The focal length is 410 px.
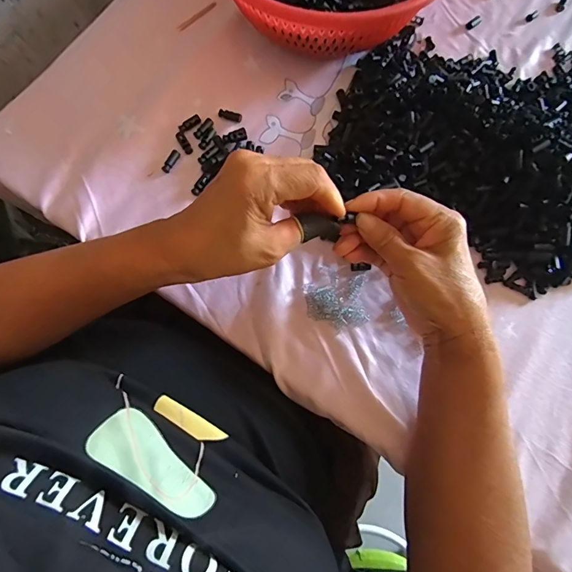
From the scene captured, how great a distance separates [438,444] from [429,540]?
0.221 feet

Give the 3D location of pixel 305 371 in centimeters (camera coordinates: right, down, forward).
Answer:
(1.7, 7.5, 35.7)

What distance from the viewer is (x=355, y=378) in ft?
1.17

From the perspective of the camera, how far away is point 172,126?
0.43 metres

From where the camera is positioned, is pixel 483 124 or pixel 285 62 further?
pixel 285 62

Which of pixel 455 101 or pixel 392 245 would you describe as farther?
pixel 455 101

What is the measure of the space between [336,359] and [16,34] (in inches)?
28.49

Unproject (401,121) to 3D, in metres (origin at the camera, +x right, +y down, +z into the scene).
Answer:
(0.115, -0.163, 0.403)

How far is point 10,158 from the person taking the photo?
41.9 cm

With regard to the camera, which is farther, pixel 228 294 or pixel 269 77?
pixel 269 77

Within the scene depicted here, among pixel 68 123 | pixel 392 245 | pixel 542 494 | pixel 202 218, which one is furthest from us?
pixel 68 123

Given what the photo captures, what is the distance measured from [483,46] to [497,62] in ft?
0.10

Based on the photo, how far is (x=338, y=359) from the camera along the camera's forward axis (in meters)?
0.36

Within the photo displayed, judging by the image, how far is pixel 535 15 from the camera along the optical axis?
1.596 feet

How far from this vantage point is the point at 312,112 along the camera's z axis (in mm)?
444

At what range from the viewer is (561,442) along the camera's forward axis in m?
0.34

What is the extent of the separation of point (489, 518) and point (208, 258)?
25.3 centimetres

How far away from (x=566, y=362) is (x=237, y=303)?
0.990 ft

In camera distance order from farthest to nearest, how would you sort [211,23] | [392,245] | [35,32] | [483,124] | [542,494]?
[35,32] → [211,23] → [483,124] → [542,494] → [392,245]

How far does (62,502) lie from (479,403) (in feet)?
0.85

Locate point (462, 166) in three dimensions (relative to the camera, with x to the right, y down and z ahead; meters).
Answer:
(0.168, -0.114, 0.387)

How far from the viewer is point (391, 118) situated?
0.41 metres

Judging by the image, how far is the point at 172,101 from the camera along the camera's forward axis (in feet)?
1.44
